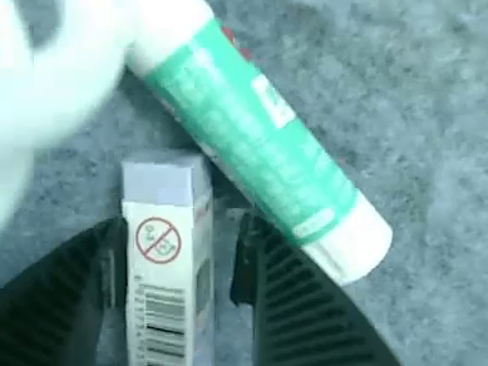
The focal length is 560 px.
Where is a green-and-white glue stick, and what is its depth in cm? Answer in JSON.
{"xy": [213, 90], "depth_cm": 10.7}
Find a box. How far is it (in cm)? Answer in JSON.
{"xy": [167, 206], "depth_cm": 11.6}
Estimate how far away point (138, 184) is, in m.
0.117
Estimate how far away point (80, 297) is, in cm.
9.9
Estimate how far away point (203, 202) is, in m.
0.123
